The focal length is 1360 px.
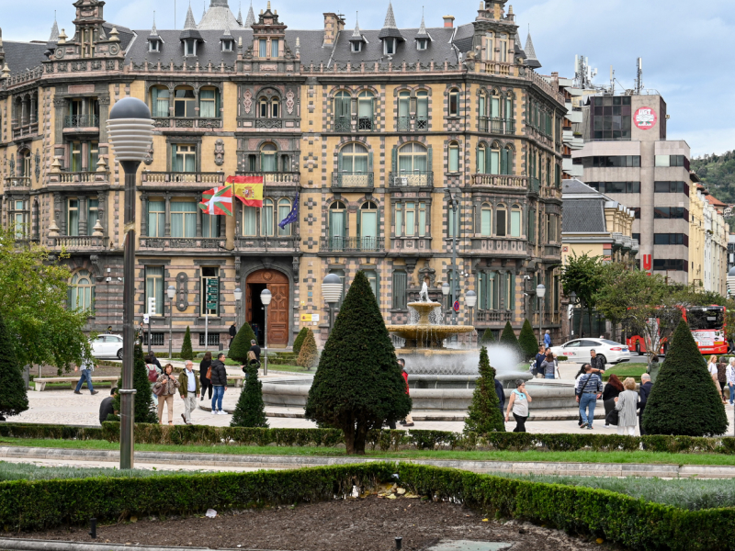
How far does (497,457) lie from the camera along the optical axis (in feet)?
72.8

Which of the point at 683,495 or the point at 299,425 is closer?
the point at 683,495

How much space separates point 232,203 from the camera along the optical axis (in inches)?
2717

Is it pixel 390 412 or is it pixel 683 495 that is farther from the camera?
pixel 390 412

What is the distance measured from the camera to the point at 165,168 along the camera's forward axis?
69192 mm

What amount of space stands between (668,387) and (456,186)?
44129mm

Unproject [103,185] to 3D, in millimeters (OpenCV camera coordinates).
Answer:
(-13446, -4561, 68820)

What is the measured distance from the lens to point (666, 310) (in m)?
63.1

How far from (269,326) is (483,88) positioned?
1644 centimetres

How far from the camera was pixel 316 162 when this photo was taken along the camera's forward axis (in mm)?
69400

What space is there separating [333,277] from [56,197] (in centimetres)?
2575

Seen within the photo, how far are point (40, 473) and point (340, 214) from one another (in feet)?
181

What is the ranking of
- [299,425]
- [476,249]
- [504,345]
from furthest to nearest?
[476,249]
[504,345]
[299,425]

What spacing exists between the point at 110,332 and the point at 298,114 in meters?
15.6

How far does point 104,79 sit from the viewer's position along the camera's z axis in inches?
2712

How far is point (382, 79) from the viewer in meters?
68.7

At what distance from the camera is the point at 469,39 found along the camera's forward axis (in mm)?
70300

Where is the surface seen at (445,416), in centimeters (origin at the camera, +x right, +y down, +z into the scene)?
(188, 342, 3292)

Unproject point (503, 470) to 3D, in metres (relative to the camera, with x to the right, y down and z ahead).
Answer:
(2.05, 2.95, 20.53)

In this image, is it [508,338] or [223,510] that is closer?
[223,510]

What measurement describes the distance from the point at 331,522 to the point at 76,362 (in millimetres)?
25870

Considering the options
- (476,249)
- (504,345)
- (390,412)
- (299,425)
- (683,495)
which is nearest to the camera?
(683,495)

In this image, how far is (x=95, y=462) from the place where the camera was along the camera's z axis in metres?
22.2
